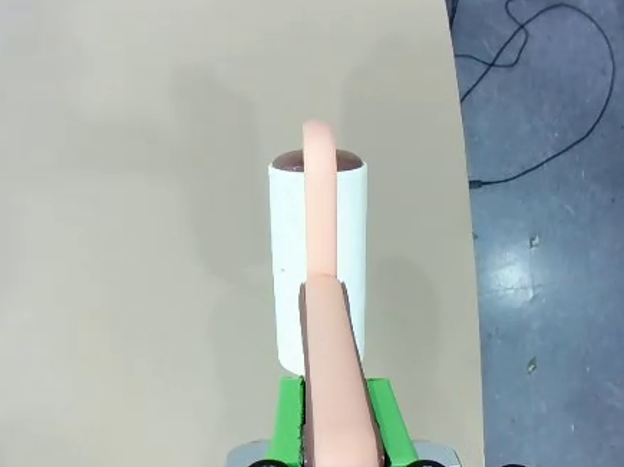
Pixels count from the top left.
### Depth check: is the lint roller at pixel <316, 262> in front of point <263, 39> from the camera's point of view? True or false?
true

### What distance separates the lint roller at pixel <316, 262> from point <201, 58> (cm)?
23.6 cm

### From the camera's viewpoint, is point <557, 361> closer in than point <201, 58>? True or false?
false

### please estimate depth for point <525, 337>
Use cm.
123.9 cm

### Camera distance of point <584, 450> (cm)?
126.9 cm

